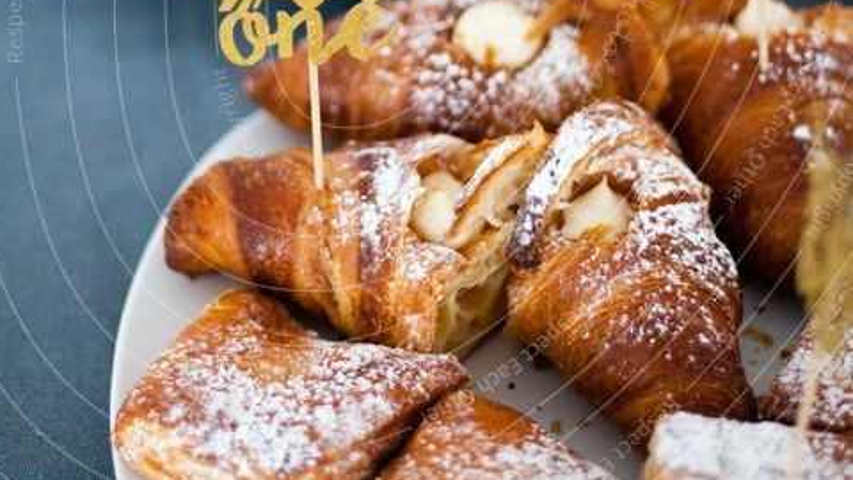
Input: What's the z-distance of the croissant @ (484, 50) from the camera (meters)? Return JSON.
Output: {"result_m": 0.640}
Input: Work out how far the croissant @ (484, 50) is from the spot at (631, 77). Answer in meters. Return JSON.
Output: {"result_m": 0.044}
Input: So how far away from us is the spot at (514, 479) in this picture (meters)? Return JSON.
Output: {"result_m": 0.553}
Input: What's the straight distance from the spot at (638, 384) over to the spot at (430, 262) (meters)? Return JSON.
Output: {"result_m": 0.064}
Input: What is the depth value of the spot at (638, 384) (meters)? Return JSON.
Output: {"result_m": 0.579}
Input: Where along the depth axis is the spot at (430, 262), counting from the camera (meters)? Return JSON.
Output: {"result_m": 0.584}
